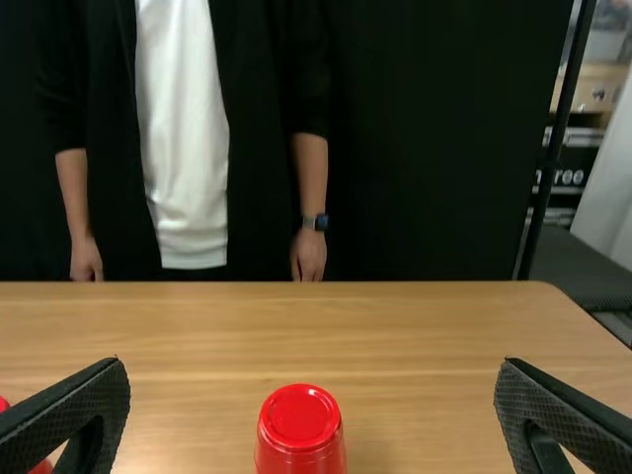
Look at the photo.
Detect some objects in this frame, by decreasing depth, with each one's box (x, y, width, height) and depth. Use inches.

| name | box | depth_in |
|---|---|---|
| dark gray seat | [530, 226, 102, 121] | 60.9 |
| black metal pole | [517, 0, 79, 279] | 33.2 |
| smartwatch | [302, 213, 27, 19] | 29.1 |
| red plastic cup | [255, 384, 92, 90] | 11.1 |

